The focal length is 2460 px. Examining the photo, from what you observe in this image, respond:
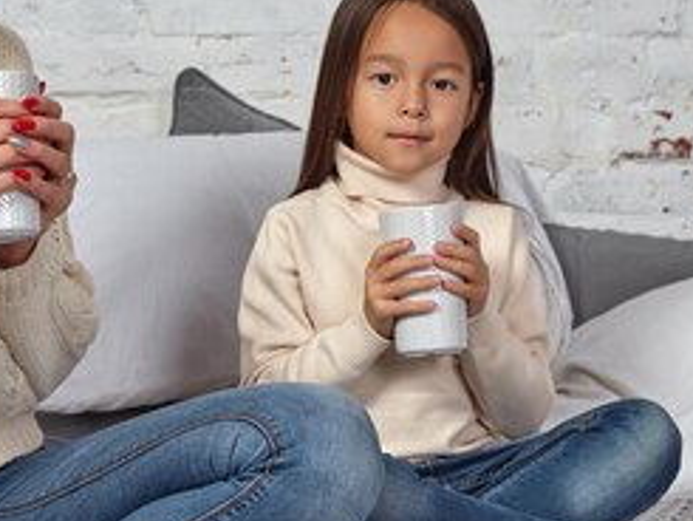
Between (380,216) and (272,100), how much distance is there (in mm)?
919

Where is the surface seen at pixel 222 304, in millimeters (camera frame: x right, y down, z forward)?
(-126, 44, 2496)

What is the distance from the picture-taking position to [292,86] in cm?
293

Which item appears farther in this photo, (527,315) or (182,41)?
(182,41)

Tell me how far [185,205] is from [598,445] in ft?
1.95

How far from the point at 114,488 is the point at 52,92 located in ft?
3.85

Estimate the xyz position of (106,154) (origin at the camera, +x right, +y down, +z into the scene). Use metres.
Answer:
(-0.25, -0.11, 2.58)

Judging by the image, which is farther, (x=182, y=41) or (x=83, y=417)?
(x=182, y=41)

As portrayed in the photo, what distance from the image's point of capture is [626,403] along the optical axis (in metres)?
2.19

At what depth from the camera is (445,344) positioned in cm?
200

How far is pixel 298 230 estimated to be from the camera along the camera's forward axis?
90.6 inches

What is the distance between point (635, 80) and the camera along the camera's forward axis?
2.90m

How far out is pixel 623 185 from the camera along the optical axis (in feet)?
9.57

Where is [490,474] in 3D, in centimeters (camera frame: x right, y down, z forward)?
(13, 19, 216)

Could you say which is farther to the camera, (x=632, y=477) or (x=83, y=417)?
(x=83, y=417)

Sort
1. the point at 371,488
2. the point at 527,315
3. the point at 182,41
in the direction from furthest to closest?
the point at 182,41
the point at 527,315
the point at 371,488

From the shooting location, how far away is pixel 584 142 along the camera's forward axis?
291cm

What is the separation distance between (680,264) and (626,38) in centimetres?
31

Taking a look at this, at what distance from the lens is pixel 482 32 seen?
92.5 inches

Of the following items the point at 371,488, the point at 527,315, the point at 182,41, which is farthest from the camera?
the point at 182,41

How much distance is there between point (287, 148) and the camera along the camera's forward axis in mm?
2618

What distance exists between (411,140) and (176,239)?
0.33m

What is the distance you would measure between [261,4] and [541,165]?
384mm
